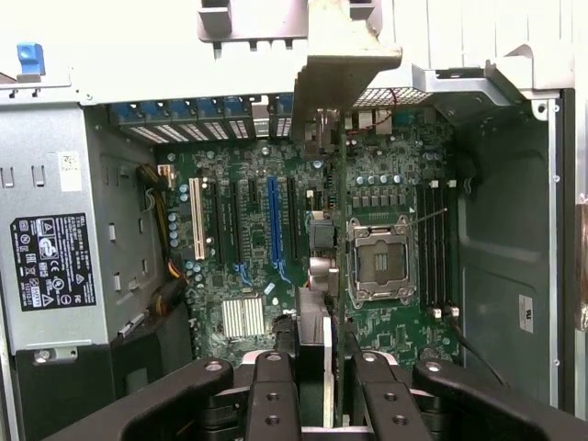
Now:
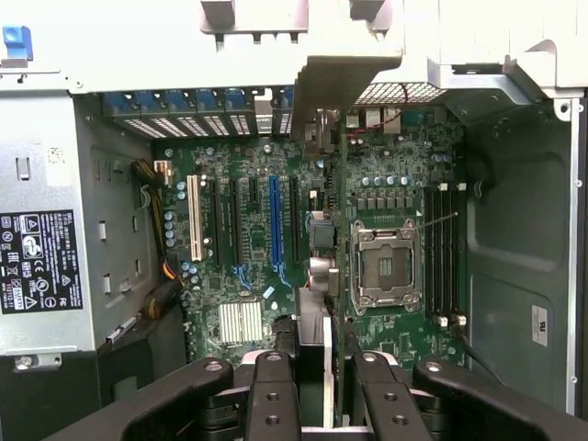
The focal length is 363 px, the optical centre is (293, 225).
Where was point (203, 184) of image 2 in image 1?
[204, 186]
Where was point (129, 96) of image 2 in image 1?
[134, 106]
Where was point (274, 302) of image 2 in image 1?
[275, 298]
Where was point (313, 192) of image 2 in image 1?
[310, 192]
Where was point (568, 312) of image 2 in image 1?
[549, 300]
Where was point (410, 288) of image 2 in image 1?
[405, 281]
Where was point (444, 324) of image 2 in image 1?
[438, 316]
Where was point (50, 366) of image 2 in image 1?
[66, 359]
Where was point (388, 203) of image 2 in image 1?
[382, 201]
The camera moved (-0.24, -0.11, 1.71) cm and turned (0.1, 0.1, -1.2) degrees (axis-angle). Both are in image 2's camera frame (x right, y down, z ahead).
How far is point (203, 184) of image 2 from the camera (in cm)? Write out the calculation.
Same point in image 1: (204, 186)
Lens distortion: small
Without the rotation = (204, 186) rotated by (-0.1, -0.1, 1.2) degrees = (204, 185)
Disparity in x = 204 - 203 = 1 px, too small to triangulate
Depth by eye ≈ 36.8 cm
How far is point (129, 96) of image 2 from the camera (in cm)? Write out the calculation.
Same point in image 1: (134, 106)
Lens distortion: small
Without the rotation = (134, 106) rotated by (-0.1, -0.1, 1.2) degrees = (136, 103)
Disparity in x = 136 - 129 = 7 px, too small to triangulate
Depth by eye ≈ 25.4 cm
